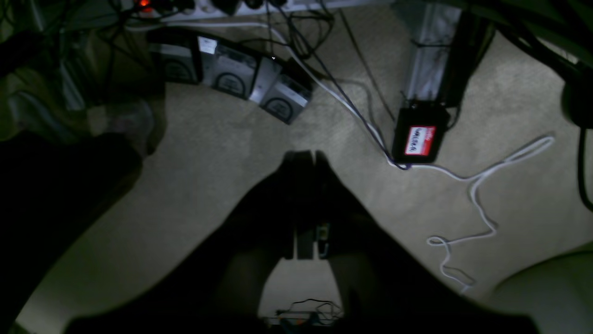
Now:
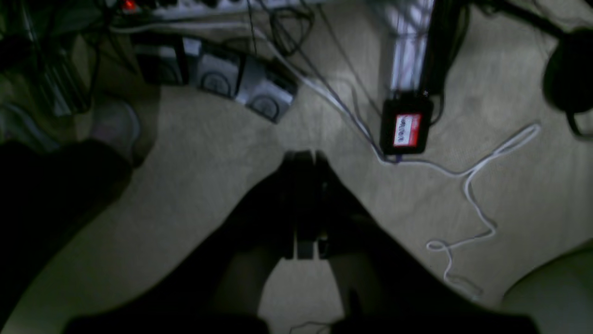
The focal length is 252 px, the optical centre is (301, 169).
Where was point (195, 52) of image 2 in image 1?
[211, 52]
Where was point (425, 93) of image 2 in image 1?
[442, 103]
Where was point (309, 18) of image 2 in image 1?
[329, 21]
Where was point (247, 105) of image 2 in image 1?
[261, 106]
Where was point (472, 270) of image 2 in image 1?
[470, 264]
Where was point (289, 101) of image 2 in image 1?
[303, 104]
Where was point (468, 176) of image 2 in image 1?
[476, 181]
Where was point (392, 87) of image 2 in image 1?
[409, 95]
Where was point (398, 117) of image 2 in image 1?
[413, 127]
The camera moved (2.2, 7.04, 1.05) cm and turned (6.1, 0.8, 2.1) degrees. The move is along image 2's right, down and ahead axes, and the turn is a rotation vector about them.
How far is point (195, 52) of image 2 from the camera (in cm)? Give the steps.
Same point in image 1: (211, 52)
Lens distortion: small
Without the rotation = (211, 52) rotated by (-6.1, -0.8, -2.1) degrees = (207, 86)
Shift in y = 86 - 52 = 34 px
Pixels from centre = 86 - 169 = -83 px
Depth = (focal length * move down - pixels from centre * move ahead) / shift = (252 * 7.04 - (-83) * 1.05) / 34 = (1774.08 - (-87.15)) / 34 = 1861.23 / 34 = 54.7 cm
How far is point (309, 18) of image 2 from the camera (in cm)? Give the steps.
Same point in image 1: (329, 21)
Lens distortion: small
Without the rotation = (329, 21) rotated by (-6.1, -0.8, -2.1) degrees = (319, 54)
Shift in y = 54 - 18 = 36 px
Pixels from centre = 54 - 169 = -115 px
Depth = (focal length * move down - pixels from centre * move ahead) / shift = (252 * 7.04 - (-115) * 1.05) / 36 = (1774.08 - (-120.75)) / 36 = 1894.83 / 36 = 52.6 cm
